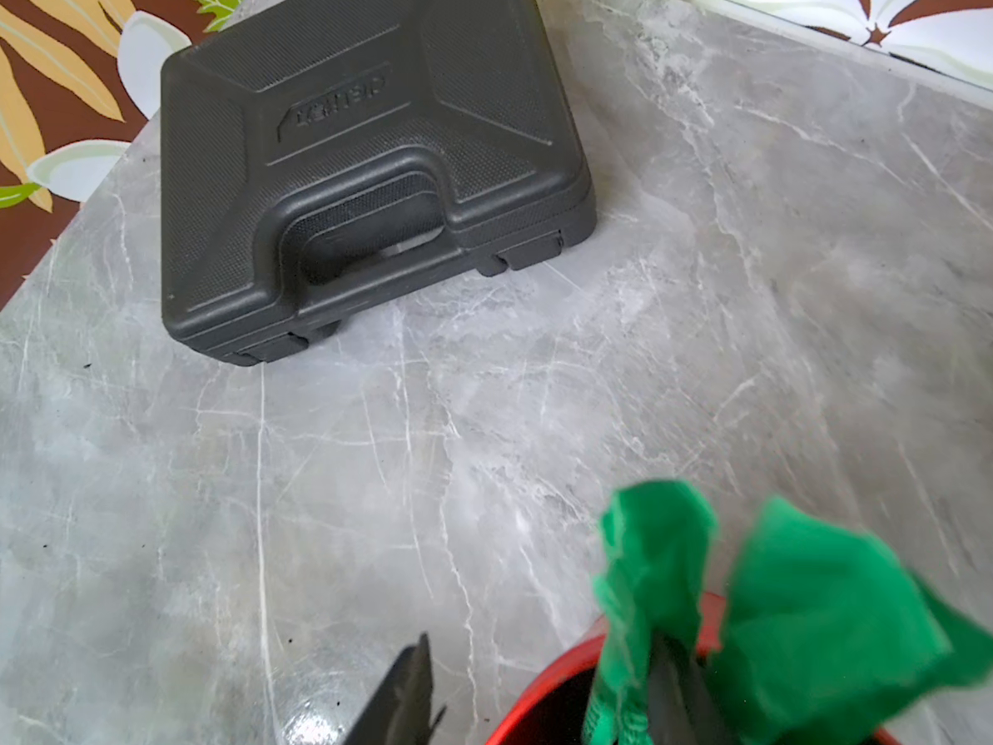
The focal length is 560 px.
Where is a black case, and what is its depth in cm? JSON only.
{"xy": [373, 160], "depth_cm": 28.2}
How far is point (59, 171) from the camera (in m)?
0.462
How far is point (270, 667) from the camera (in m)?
0.291
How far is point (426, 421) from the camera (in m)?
0.307
